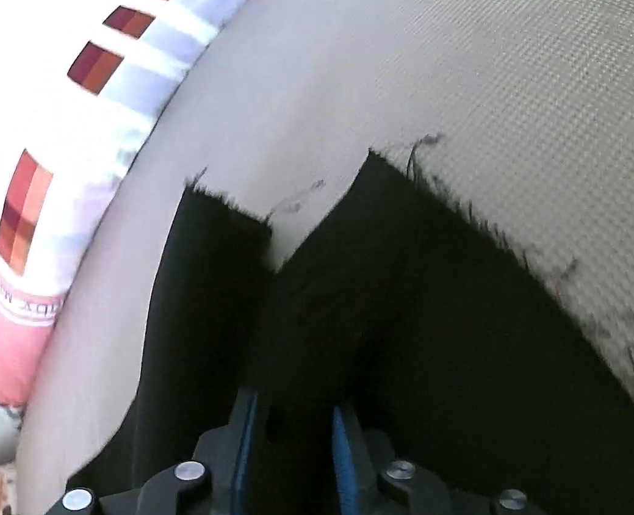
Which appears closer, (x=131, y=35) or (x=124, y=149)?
(x=131, y=35)

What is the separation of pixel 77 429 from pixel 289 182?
0.326m

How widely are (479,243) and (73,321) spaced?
47.4 cm

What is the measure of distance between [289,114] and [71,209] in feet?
1.127

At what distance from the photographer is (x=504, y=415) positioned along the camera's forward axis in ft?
0.248

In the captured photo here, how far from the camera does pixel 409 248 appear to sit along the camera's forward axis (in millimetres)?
108

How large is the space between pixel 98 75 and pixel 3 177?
0.774 feet

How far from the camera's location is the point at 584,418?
0.204ft

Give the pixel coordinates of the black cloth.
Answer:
[419,327]

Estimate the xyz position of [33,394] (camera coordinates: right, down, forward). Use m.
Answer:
(-0.545, 0.247, 0.540)

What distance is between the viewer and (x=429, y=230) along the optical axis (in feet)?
0.348

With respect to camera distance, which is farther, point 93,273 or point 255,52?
point 93,273

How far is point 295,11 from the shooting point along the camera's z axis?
26.4 cm

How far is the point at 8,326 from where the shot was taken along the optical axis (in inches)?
17.46

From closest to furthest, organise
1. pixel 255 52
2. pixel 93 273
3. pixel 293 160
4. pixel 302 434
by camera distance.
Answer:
pixel 302 434 → pixel 293 160 → pixel 255 52 → pixel 93 273

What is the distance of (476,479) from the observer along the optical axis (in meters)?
0.074

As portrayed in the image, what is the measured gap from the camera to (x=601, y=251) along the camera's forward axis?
0.078 metres

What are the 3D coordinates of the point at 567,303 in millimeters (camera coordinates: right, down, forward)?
(63, 10, 80)
